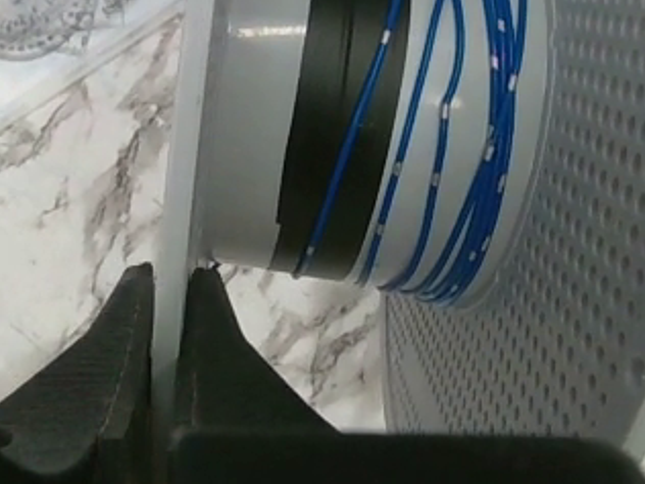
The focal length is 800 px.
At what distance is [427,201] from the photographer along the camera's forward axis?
6.29 inches

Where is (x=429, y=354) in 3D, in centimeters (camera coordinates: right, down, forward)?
(2.4, 2.6, 19.4)

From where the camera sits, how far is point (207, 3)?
10.2 centimetres

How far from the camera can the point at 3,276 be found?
459 mm

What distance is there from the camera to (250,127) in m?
0.152

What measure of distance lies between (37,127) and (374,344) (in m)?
0.235

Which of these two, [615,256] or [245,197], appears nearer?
[615,256]

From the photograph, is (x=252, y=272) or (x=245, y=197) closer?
(x=245, y=197)

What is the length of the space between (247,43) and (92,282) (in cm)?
33.2

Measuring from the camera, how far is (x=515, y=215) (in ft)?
0.523

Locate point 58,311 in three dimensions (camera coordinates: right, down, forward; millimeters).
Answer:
(-154, 41, 455)

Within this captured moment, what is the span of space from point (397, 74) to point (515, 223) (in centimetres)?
3.7

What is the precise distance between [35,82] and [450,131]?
1.229 feet

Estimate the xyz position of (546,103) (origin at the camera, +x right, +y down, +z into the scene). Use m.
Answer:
(0.041, -0.026, 0.154)

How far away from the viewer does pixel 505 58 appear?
0.155 m

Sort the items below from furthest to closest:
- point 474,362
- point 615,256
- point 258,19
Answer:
point 474,362
point 258,19
point 615,256

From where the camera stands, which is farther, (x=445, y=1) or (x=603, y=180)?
(x=445, y=1)

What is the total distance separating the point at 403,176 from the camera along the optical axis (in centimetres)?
15.7

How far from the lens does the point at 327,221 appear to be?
0.163 meters

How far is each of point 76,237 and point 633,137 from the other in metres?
0.382

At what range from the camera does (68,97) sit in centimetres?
46.4

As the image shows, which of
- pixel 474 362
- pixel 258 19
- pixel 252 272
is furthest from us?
pixel 252 272

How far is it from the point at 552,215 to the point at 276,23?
0.202 feet
